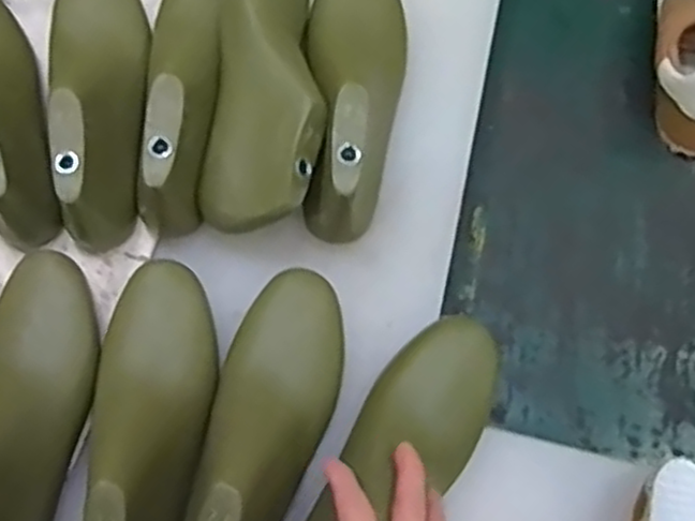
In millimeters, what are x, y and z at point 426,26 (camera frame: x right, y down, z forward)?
(65, -198, 660)

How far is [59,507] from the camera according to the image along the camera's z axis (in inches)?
19.53

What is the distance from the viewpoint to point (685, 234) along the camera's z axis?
2.183 feet

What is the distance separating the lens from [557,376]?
2.026 ft

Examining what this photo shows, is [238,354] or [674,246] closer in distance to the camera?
[238,354]

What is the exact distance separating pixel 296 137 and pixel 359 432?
207 mm

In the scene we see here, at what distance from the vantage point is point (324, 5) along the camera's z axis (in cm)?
62.1

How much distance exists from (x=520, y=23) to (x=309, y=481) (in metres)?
0.466

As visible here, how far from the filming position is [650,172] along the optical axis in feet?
2.240

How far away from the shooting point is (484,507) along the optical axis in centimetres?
53.9

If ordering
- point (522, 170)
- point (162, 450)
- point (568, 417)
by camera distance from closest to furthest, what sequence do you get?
point (162, 450)
point (568, 417)
point (522, 170)

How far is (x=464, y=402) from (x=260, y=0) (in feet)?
1.086

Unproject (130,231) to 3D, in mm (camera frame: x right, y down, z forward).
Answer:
(-169, -23, 571)

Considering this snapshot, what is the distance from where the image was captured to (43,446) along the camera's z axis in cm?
48.2

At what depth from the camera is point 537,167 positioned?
0.679m

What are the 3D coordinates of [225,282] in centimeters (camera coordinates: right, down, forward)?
(-9.4, 1.7, 56.7)

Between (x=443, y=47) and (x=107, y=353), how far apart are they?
0.376m

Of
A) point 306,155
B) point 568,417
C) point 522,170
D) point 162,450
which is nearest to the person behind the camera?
point 162,450

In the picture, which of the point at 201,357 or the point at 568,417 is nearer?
the point at 201,357

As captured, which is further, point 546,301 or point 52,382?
point 546,301

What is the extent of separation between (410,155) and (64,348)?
308 millimetres

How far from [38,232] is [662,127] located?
531mm

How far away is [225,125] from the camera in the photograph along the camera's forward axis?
0.544m
